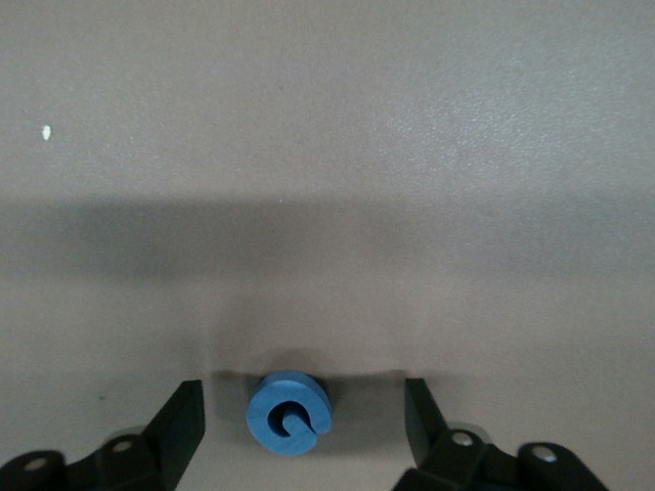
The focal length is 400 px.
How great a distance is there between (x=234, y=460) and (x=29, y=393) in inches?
3.49

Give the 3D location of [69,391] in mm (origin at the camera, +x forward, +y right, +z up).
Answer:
(160, -106, -59)

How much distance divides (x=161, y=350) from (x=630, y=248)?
0.597 feet

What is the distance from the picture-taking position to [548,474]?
92 mm

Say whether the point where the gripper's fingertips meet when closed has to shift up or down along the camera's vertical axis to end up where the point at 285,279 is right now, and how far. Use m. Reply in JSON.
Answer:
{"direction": "up", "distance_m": 0.047}

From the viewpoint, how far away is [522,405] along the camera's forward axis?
0.154m

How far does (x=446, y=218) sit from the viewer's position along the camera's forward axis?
14.4cm

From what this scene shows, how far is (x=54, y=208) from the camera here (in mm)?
149

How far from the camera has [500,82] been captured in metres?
0.136

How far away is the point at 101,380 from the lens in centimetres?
15.9

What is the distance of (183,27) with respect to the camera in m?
0.137

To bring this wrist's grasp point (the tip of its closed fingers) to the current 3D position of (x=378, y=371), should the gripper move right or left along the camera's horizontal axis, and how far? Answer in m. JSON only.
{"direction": "right", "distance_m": 0.030}

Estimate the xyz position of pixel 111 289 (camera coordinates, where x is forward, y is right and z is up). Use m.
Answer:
(0.153, -0.085, -0.017)

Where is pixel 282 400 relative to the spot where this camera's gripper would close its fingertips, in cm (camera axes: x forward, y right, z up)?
(-1.6, -0.7, 0.2)

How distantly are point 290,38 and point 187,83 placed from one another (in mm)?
40

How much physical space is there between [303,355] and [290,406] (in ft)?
0.068

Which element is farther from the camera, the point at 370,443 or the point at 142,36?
the point at 370,443

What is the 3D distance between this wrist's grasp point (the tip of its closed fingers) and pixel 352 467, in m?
0.037

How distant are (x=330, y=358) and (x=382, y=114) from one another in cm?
9.3

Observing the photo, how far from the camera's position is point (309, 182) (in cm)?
14.4

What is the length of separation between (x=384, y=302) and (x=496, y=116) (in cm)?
7.8

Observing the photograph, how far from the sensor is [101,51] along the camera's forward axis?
0.457ft

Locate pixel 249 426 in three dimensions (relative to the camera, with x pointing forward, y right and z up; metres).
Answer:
(0.150, -0.031, -0.068)

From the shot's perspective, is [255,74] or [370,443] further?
[370,443]
